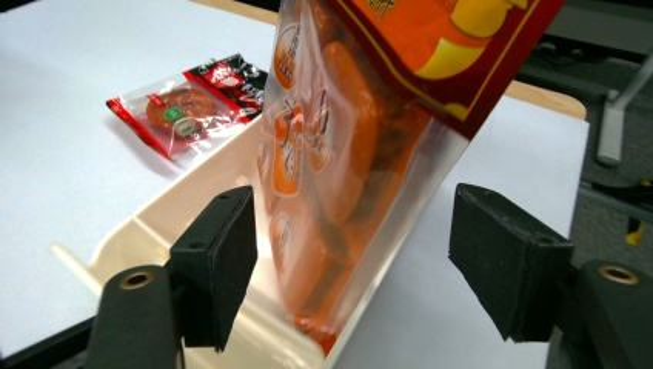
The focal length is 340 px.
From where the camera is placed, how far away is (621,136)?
4.234ft

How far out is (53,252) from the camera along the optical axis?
9.36 inches

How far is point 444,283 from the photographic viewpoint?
0.232 metres

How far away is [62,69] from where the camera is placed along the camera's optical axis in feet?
1.310

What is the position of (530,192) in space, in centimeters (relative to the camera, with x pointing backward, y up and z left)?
(-28.5, -0.7, -17.5)

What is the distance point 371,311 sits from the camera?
219 mm

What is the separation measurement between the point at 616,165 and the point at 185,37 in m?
1.486

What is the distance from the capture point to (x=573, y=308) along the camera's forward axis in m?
0.064

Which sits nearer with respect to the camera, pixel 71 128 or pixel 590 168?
pixel 71 128

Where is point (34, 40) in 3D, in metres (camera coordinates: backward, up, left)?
(-0.446, 0.193, 0.390)

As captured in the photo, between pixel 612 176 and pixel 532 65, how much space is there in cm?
74.9

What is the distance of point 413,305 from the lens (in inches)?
8.72

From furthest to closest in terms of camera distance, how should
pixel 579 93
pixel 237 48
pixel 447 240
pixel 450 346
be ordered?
pixel 579 93 > pixel 237 48 > pixel 447 240 > pixel 450 346

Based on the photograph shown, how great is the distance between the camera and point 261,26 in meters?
0.481

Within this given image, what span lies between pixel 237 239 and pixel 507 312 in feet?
0.211

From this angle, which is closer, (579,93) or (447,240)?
(447,240)

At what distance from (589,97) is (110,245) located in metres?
1.892
